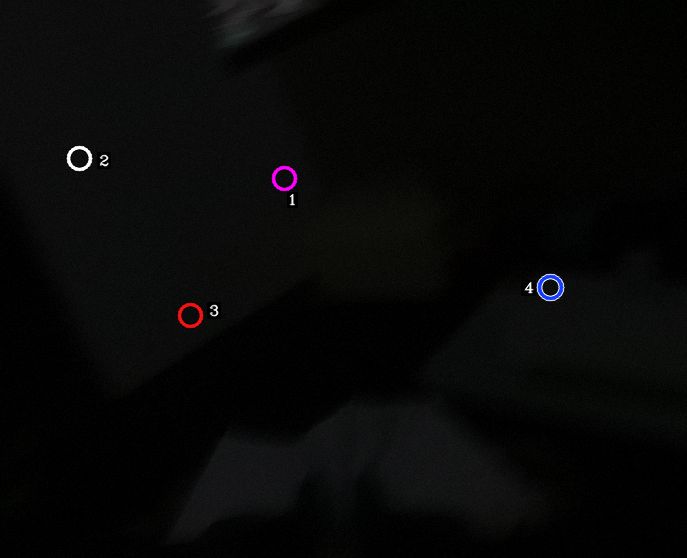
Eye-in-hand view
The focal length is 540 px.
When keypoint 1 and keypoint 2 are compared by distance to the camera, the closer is keypoint 1.
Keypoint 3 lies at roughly 44 in from the camera.
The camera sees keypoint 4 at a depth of 15 in.
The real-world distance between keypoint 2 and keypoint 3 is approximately 18 in.
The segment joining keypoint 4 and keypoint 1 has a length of 20 in.
